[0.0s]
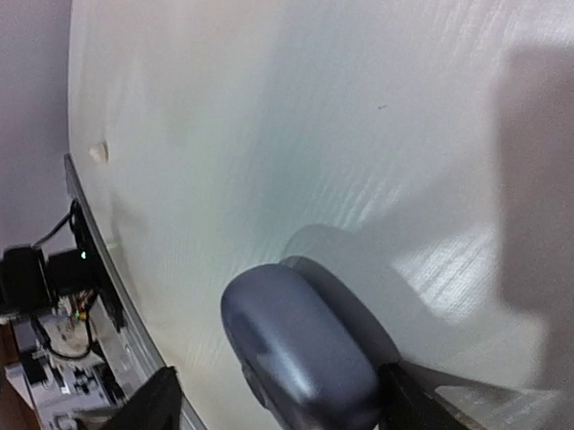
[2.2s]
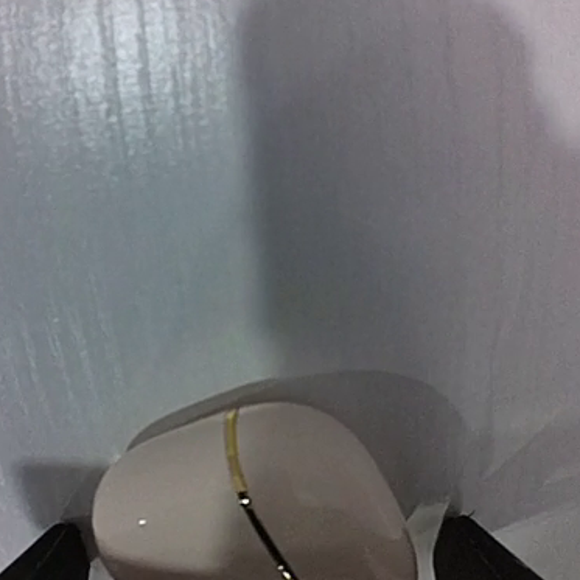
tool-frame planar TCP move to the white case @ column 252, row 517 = left by 0 cm, up by 3 cm
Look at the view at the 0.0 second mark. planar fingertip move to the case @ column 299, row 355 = right by 0 cm, up by 2 cm
